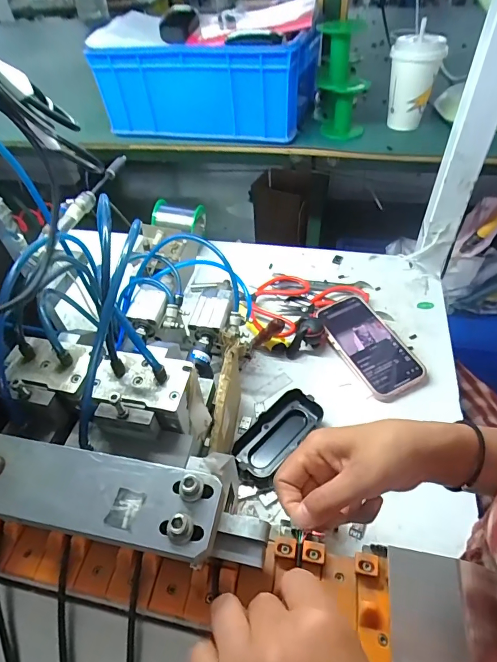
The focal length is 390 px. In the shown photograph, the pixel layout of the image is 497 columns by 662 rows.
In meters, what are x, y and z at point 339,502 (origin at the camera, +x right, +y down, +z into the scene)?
(0.059, 0.110, 0.253)

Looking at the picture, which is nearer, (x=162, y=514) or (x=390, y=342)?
(x=162, y=514)

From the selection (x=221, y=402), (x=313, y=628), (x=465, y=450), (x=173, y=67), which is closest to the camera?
(x=313, y=628)

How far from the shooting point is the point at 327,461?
0.912ft

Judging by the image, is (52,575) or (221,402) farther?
(221,402)

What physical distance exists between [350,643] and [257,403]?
0.325 metres

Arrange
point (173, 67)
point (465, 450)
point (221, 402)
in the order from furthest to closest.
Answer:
point (173, 67) > point (221, 402) > point (465, 450)

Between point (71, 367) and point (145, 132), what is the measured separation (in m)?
0.516

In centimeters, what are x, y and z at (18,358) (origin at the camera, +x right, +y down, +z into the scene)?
(-17.4, 2.1, 29.8)

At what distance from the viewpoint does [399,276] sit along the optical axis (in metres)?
0.614

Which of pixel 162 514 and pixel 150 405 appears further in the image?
pixel 150 405

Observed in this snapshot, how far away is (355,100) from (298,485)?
0.720 meters

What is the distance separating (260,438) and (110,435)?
0.201 meters

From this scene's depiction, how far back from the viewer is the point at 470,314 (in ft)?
3.302

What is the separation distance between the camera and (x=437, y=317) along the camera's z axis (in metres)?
0.547

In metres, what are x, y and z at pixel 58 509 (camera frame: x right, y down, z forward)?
(-0.099, 0.093, 0.205)

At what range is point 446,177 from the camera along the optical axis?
19.29 inches

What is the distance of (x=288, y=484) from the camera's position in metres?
0.284

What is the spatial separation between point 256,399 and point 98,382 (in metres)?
0.236

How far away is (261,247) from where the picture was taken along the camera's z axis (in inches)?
26.41

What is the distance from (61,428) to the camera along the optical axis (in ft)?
0.958

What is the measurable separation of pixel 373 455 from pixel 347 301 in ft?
1.044

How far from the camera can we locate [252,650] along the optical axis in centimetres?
15.9
